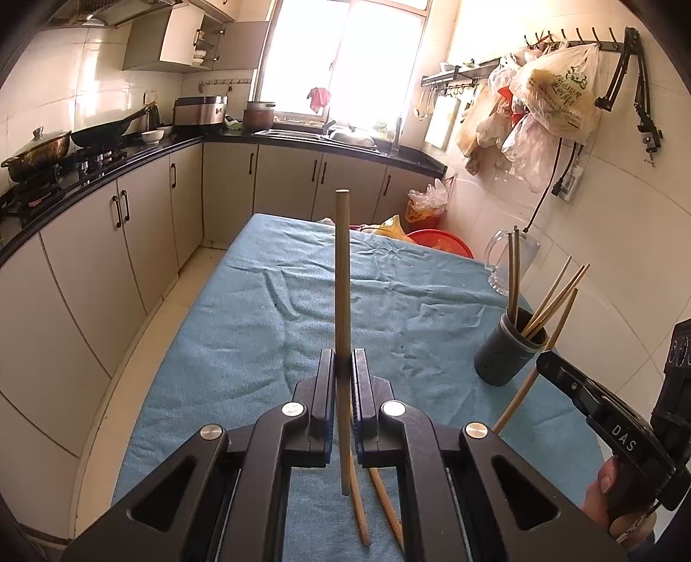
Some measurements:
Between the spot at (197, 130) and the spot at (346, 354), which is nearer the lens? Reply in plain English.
Of the spot at (346, 354) and the spot at (197, 130), nearest the camera position is the spot at (346, 354).
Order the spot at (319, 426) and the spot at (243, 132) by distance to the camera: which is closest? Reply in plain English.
Of the spot at (319, 426) and the spot at (243, 132), the one in front from the camera's view is the spot at (319, 426).
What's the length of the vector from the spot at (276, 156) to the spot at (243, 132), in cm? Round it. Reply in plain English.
A string stretched from the spot at (276, 156) to the spot at (243, 132) would measure 36 cm.
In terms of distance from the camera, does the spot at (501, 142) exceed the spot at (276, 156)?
nope
